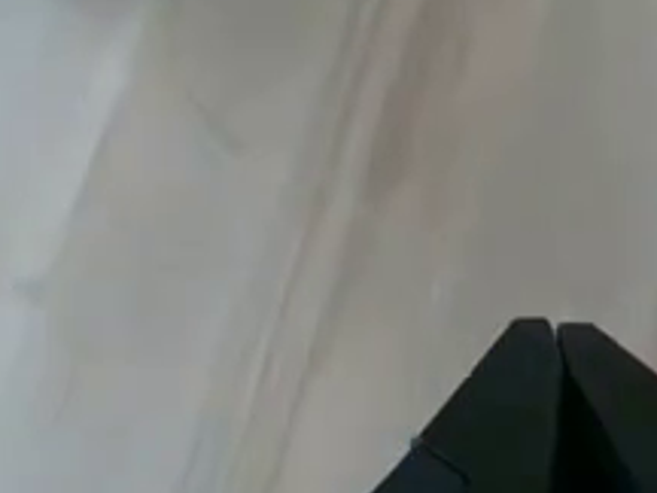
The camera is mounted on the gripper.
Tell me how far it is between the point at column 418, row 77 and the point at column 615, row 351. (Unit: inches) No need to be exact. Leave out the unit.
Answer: 6
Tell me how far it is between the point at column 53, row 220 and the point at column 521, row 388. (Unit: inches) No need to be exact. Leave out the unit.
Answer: 7
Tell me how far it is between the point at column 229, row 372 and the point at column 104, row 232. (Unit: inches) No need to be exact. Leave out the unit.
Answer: 2
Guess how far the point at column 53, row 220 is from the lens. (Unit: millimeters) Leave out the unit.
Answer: 240
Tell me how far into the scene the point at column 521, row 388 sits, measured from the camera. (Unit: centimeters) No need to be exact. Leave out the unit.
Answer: 9
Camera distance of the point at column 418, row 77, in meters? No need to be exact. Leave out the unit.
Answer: 0.23
